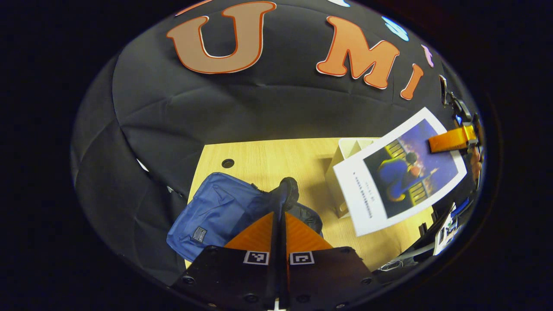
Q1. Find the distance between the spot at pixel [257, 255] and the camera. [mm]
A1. 63 mm

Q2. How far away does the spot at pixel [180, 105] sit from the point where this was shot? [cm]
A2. 38.0 cm

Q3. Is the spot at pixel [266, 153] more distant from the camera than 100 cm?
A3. no

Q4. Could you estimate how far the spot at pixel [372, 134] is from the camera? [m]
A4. 0.717 m

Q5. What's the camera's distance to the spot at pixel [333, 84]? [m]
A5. 0.397 m

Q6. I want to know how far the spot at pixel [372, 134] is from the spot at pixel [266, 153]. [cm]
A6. 68.2 cm

